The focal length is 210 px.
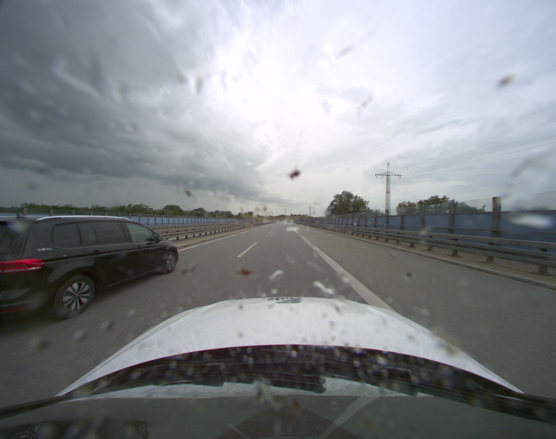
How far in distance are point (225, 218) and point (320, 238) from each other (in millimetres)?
66836

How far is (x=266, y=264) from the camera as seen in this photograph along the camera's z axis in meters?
7.13

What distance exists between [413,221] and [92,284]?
14399 millimetres

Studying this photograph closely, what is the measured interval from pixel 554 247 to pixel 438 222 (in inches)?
223

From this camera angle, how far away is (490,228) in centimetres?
790

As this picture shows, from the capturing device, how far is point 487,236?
801 centimetres

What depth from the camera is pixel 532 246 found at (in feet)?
17.9

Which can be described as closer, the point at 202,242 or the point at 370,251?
the point at 370,251

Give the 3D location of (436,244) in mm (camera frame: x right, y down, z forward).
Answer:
(6344, 1052, 8516)

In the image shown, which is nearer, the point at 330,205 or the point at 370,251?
the point at 370,251

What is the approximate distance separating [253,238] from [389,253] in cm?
1115

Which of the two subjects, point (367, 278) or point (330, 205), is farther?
point (330, 205)

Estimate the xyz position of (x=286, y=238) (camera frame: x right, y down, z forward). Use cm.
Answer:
(36, 171, 1815)

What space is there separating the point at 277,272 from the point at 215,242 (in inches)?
384

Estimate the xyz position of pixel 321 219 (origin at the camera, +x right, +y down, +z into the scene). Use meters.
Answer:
(8.34, 0.32, 43.41)

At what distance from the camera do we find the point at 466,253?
332 inches

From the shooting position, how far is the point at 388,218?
610 inches

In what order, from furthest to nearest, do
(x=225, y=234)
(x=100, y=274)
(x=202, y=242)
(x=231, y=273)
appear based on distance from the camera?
(x=225, y=234) > (x=202, y=242) > (x=231, y=273) > (x=100, y=274)

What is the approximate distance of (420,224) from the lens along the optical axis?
11.9 metres

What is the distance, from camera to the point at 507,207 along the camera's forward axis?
722 centimetres

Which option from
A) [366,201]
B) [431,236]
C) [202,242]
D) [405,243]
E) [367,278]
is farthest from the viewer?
[366,201]

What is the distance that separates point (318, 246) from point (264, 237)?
7.86 m

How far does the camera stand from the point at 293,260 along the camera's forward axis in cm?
776
